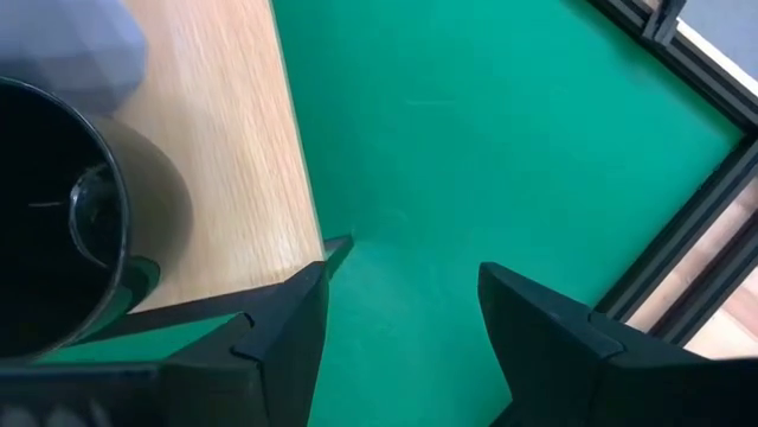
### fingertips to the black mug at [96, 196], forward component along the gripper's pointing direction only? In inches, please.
4.6 inches

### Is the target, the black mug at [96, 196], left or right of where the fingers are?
left

